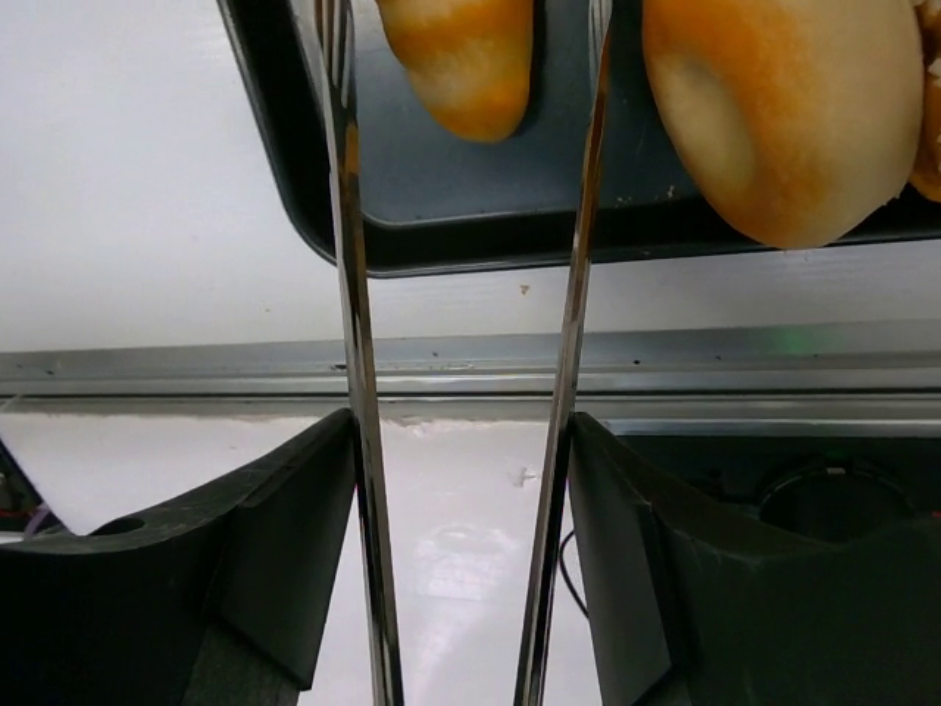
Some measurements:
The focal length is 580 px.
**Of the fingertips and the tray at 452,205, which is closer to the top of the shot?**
the tray at 452,205

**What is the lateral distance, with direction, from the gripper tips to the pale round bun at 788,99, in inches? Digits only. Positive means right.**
3.1

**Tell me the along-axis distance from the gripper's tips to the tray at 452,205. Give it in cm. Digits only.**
12.5

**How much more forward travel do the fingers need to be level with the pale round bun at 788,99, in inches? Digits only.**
2.1

